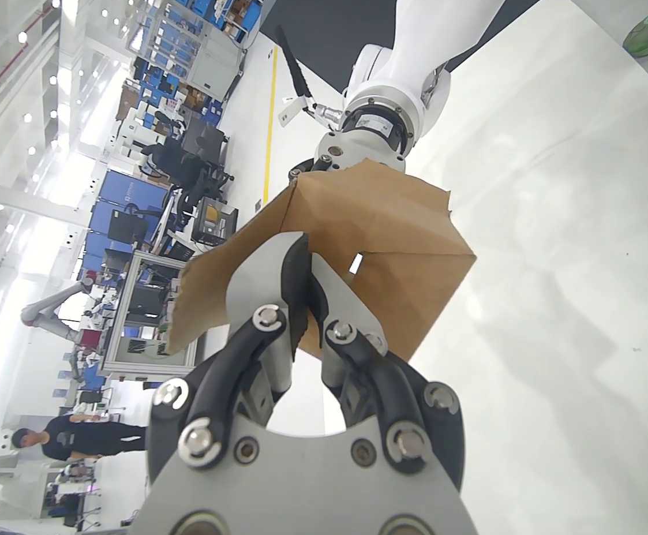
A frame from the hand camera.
Q: How far off is the surface at (137, 36) from whoever took this picture?
[a] 9.76 m
[b] 5.11 m
A: [b] 5.11 m
Q: I'm trying to tell which is farther from the camera, the carton located at (383, 238) or the surface at (535, 157).
[a] the surface at (535, 157)
[b] the carton located at (383, 238)
A: [a] the surface at (535, 157)
Q: Can you tell how much farther the camera is from the surface at (217, 40) than from the surface at (294, 156)?
[a] 3.63 m
[b] 2.44 m
[c] 1.64 m
A: [b] 2.44 m
Q: 2 m — is the surface at (224, 25) closer than that to the camera?
[a] Yes
[b] No
A: [b] No
Q: please estimate depth for the surface at (169, 58)
[a] 20.71 m
[b] 12.80 m
[c] 4.89 m
[d] 7.91 m
A: [c] 4.89 m
